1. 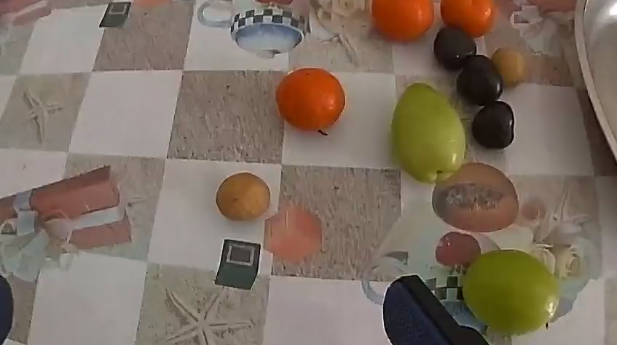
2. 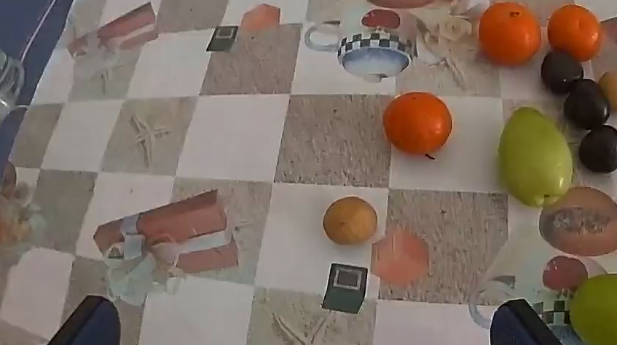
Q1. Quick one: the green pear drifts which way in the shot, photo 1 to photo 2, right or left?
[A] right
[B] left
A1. [A]

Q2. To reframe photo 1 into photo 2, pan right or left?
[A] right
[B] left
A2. [B]

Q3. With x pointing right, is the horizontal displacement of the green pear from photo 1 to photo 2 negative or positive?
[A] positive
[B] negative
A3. [A]

